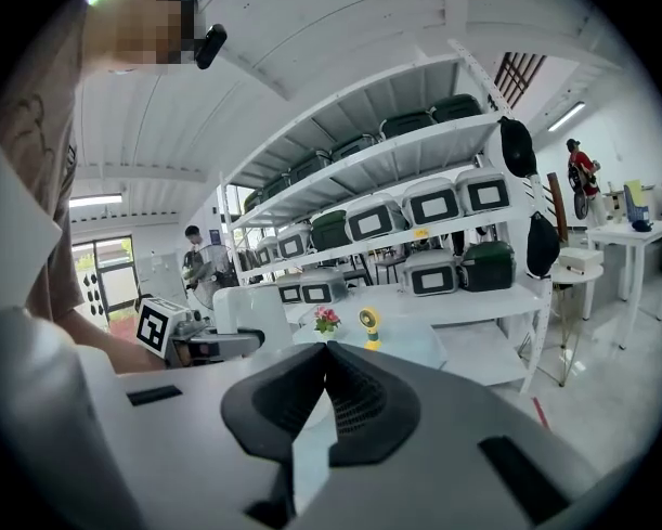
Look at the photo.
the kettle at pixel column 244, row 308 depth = 10.8 inches
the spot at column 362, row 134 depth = 30.7 inches
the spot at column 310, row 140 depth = 41.8 inches
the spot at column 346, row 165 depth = 28.9 inches
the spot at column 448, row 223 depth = 23.3 inches
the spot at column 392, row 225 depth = 32.4 inches
